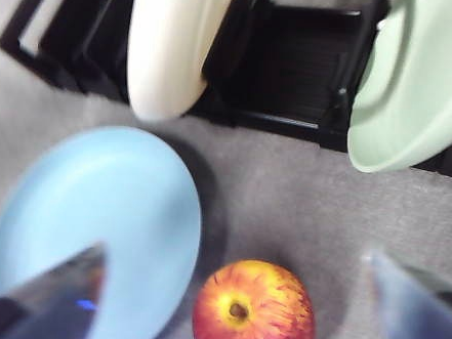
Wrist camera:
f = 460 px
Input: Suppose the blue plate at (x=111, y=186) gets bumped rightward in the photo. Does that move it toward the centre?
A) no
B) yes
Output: B
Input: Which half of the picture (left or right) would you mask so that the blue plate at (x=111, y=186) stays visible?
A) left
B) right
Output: B
